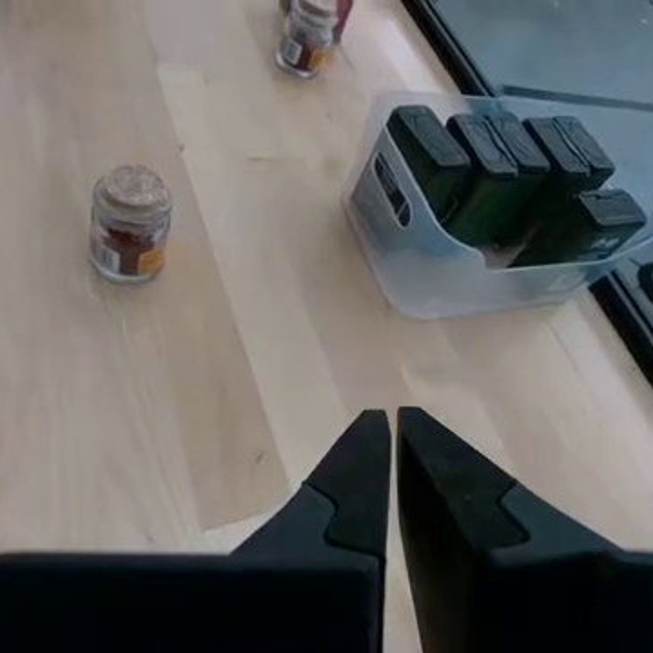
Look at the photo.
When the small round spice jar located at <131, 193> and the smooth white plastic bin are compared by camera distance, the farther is the smooth white plastic bin.
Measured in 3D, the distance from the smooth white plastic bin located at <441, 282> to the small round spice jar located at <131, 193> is 18.2cm.
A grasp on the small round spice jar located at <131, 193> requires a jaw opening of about 3.9cm.
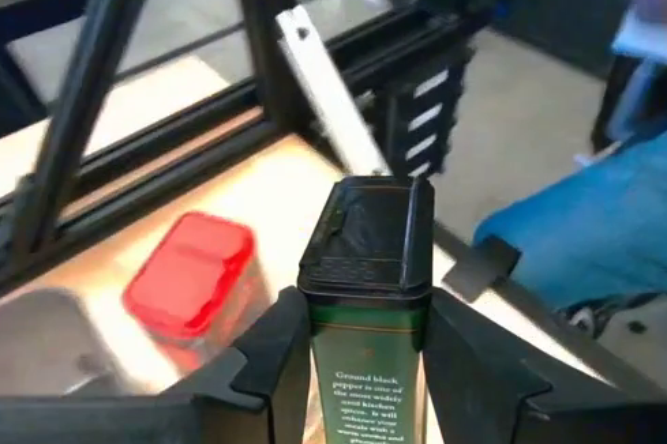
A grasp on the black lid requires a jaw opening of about 3.0cm.
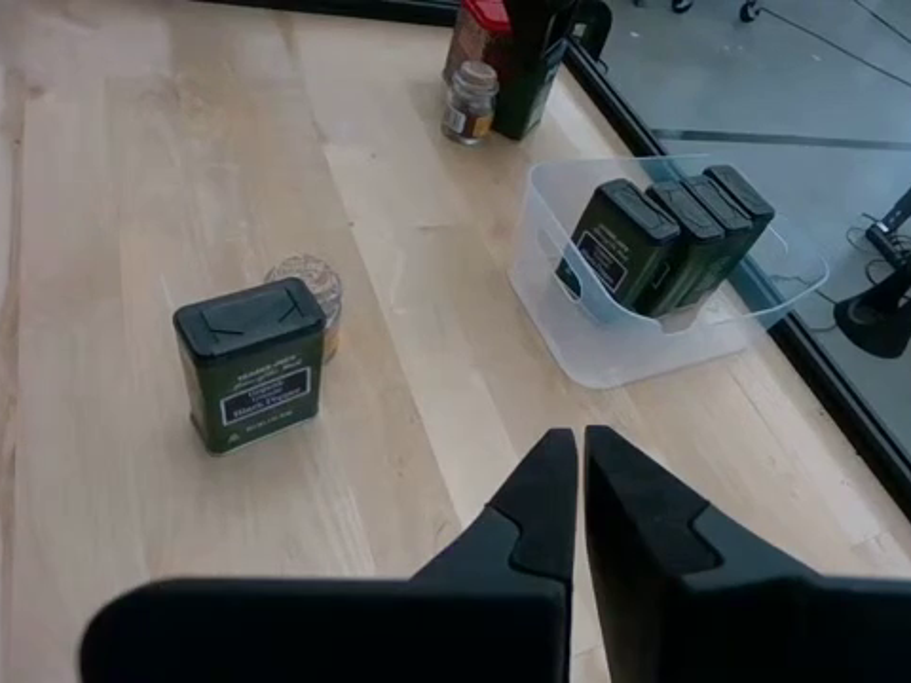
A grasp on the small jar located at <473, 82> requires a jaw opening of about 4.2cm.
